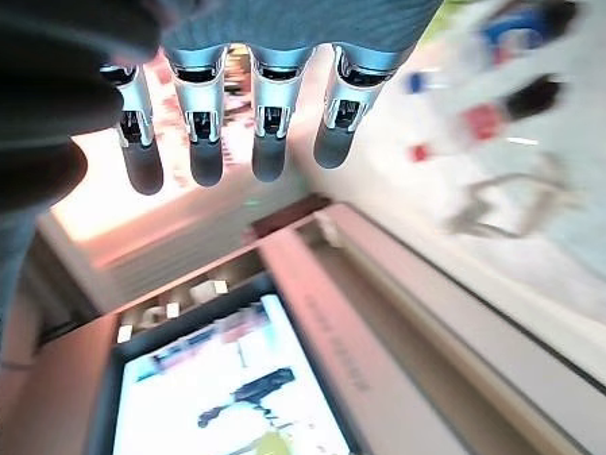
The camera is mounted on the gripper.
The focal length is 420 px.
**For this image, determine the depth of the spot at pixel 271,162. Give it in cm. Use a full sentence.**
The spot at pixel 271,162 lies at roughly 19.6 cm from the camera.

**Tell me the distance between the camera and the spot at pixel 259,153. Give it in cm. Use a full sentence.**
The estimated depth of the spot at pixel 259,153 from the camera is 19.2 cm.

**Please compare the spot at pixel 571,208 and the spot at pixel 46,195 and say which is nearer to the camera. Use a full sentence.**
The nearer to the camera, of the spot at pixel 571,208 and the spot at pixel 46,195, is the spot at pixel 46,195.

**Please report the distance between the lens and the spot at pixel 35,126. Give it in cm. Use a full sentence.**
Looking through the camera, the spot at pixel 35,126 is about 5.4 cm away.

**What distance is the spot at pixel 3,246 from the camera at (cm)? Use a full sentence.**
The depth of the spot at pixel 3,246 is 5.9 cm.

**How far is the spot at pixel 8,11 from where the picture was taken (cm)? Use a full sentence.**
The spot at pixel 8,11 lies at roughly 4.6 cm from the camera.

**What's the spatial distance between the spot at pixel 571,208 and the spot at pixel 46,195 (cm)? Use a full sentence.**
The actual distance between the spot at pixel 571,208 and the spot at pixel 46,195 is close to 87.9 cm.

